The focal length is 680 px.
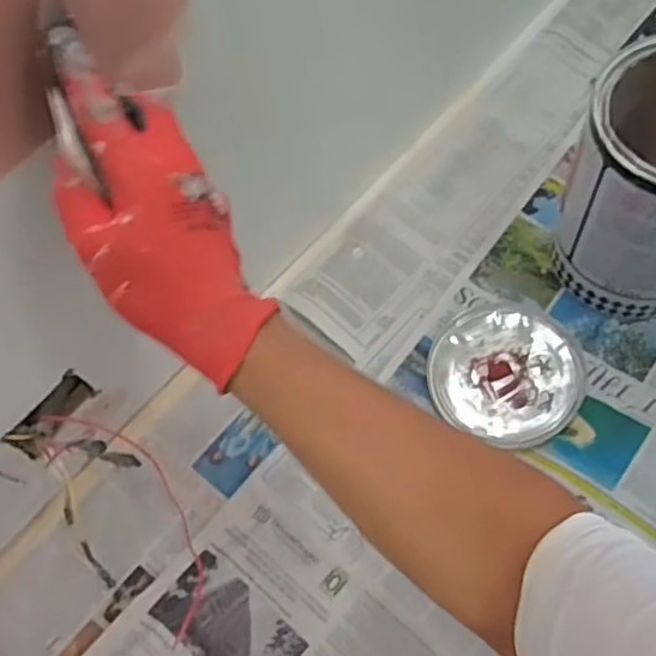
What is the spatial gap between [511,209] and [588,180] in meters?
0.177

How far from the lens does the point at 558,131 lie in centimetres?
80.8

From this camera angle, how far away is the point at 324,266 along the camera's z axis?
74.6cm

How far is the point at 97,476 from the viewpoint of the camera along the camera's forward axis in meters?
0.676

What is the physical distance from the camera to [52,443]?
1.964 ft

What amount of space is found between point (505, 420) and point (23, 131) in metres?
0.460

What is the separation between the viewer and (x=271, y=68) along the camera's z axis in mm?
736

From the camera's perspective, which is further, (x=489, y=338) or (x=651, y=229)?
(x=489, y=338)

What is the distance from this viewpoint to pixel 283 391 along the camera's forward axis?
37.3cm

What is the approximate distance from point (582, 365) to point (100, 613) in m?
0.519

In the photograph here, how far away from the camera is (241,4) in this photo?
71.4 centimetres

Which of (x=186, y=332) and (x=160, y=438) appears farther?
(x=160, y=438)

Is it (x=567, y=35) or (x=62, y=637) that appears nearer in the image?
(x=62, y=637)

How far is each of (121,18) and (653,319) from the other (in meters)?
0.549

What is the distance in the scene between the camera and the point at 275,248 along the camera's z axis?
2.504 ft

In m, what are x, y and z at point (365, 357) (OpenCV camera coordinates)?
(0.042, 0.035, 0.706)

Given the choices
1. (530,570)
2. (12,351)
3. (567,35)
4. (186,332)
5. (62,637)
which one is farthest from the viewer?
(567,35)

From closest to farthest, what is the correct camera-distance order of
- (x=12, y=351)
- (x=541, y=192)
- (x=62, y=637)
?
1. (x=12, y=351)
2. (x=62, y=637)
3. (x=541, y=192)

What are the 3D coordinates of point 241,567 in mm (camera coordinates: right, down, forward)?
(-77, 224, 617)

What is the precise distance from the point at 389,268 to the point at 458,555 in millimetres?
437

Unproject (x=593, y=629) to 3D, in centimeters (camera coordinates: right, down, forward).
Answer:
(11.4, 12.9, 27.0)

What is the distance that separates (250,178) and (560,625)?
0.576 metres

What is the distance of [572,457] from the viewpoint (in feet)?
2.035
